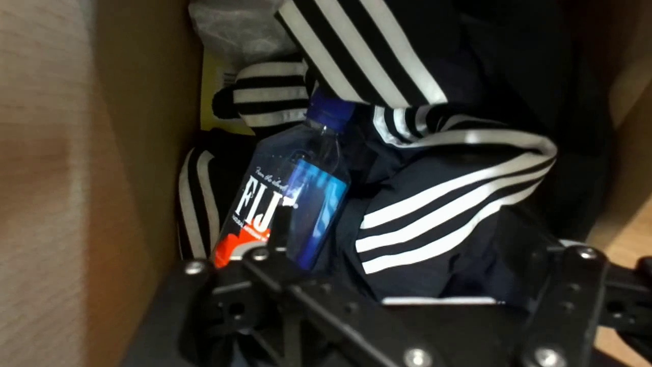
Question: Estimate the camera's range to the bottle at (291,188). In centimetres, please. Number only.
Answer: 24.2

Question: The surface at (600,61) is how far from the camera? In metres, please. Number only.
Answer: 0.272

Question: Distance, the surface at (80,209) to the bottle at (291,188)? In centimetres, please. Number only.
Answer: 11.4

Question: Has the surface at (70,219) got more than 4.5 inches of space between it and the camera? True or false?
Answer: true

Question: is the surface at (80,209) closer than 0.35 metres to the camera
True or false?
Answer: true

